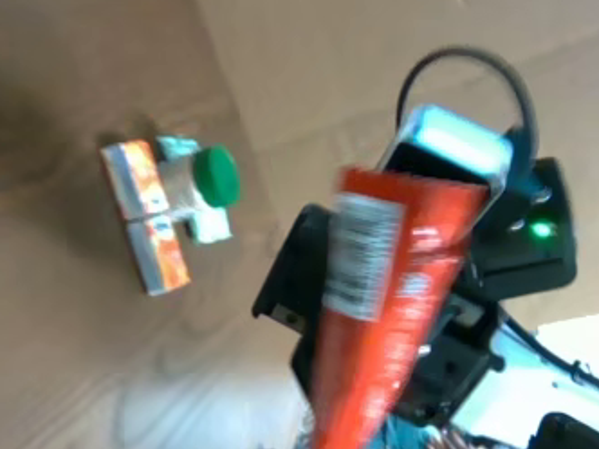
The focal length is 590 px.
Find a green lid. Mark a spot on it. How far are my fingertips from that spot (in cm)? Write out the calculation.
Where the fingertips would meet: at (239, 444), depth ~ 9.5 cm
Green lid: at (213, 164), depth ~ 58.4 cm
Forward = object depth - fingertip depth = 58.4 - 9.5 = 48.9 cm
Right of the fingertips ~ -3.0 cm
Down from the fingertips ~ -10.6 cm
Distance = sqrt(forward**2 + right**2 + down**2) = sqrt(48.9**2 + (-3.0)**2 + (-10.6)**2) = 50.1 cm
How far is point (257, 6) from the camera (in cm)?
88.9
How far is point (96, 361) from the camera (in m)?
0.492
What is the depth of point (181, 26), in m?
0.837
